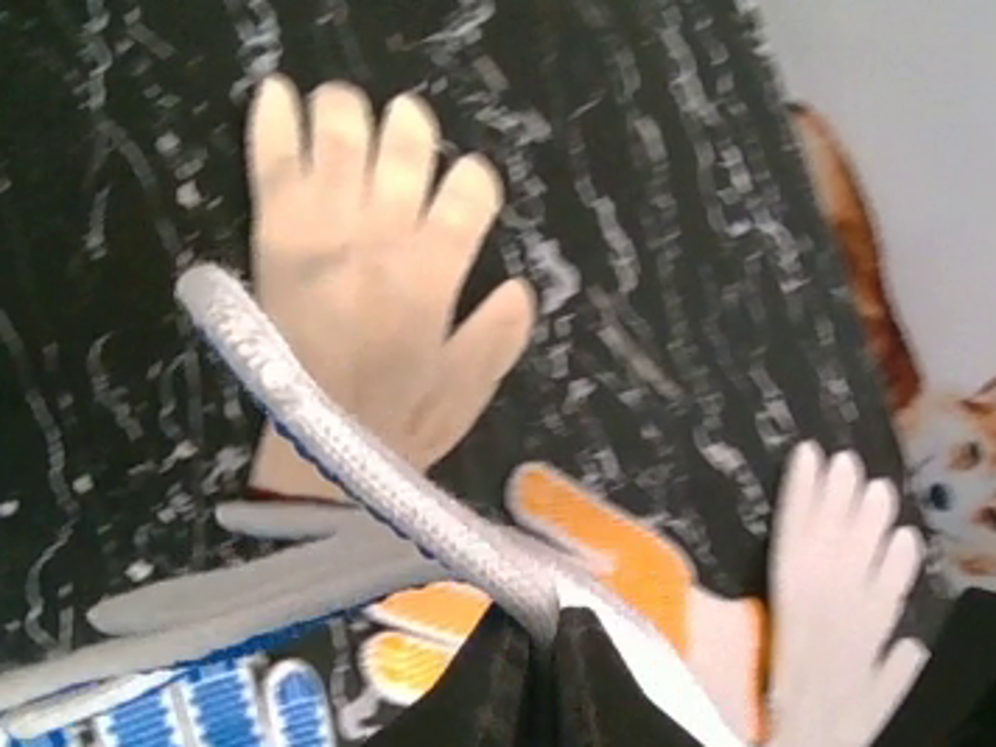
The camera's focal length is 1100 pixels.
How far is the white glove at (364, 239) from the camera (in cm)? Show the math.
Physical size ~ 15.2 cm
Edges: (248, 133), (508, 371)
Size in pixels = sqrt((508 - 248)**2 + (371 - 133)**2) = 352 px
Depth = focal length * physical size / size in pixels = 1100 * 15.2 / 352 = 47.5 cm
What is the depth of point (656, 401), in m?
0.580
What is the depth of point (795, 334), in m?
0.674
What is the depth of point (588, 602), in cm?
15.1
